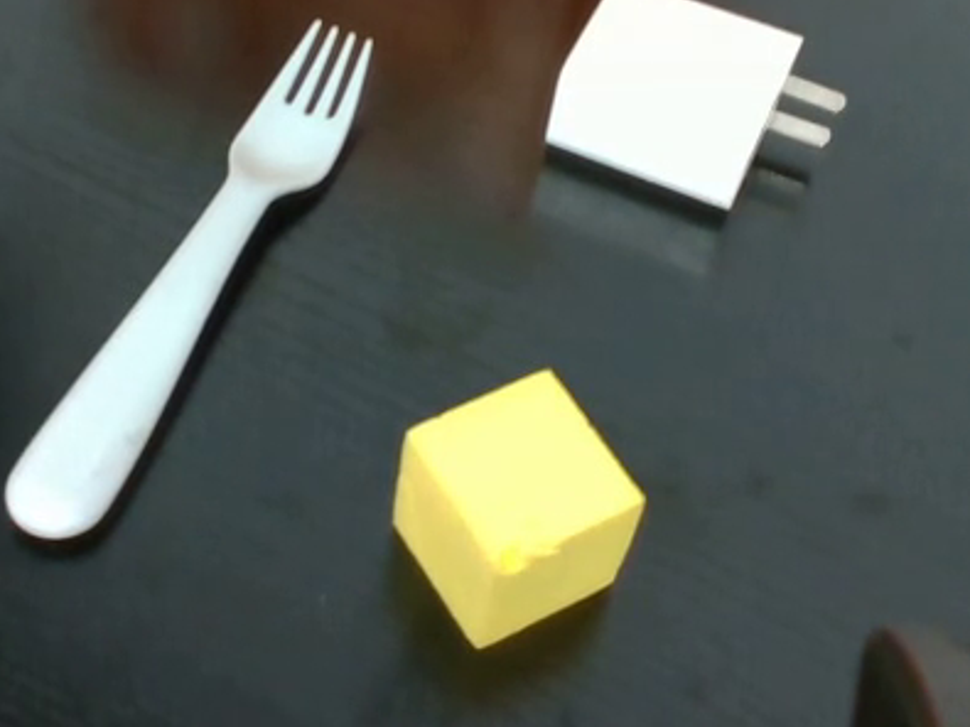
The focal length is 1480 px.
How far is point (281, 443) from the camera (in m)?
0.334
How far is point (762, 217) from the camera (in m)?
0.385
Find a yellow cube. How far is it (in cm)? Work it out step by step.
Position in the image: (514, 507)
Endpoints: (465, 404), (567, 608)
Span in the image = √((567 − 465)² + (608 − 404)²) = 228 px
Real span ≈ 4.8 cm
Distance = focal length × real span / span in the image = 1480 × 4.8 / 228 = 31.2 cm
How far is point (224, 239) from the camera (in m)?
0.360
